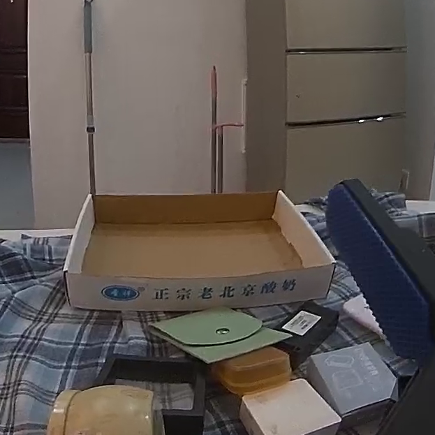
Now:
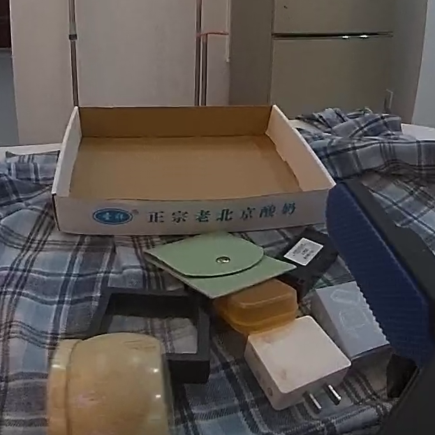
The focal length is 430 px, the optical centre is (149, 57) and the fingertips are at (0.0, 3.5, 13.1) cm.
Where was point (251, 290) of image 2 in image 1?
[247, 356]
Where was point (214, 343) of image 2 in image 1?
[210, 404]
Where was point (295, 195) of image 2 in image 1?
[296, 272]
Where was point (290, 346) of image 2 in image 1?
[282, 405]
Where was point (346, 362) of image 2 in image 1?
[337, 418]
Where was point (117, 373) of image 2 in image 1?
[112, 415]
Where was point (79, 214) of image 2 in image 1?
[89, 290]
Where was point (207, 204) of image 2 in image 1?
[210, 281]
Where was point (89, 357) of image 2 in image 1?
[87, 401]
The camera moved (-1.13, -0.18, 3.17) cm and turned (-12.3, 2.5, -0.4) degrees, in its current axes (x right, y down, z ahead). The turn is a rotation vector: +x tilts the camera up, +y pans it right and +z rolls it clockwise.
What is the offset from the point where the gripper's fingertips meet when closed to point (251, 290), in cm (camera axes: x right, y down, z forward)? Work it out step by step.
In image 1: (247, 356)
Lens distortion: too large to triangulate
Depth: about 22.8 cm
Right of the camera: about 6.2 cm
Down from the camera: about 14.1 cm
Offset = (right, down, depth) - fingertips = (6.2, 14.1, 22.8) - (0.0, 3.5, 13.1) = (6.2, 10.6, 9.7) cm
Between the fingers? no
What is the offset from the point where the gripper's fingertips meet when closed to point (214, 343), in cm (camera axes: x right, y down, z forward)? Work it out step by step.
In image 1: (210, 404)
Lens distortion: too large to triangulate
Depth: about 21.9 cm
Right of the camera: about 4.0 cm
Down from the camera: about 17.6 cm
Offset = (right, down, depth) - fingertips = (4.0, 17.6, 21.9) - (0.0, 3.5, 13.1) = (4.0, 14.1, 8.8) cm
Between the fingers? no
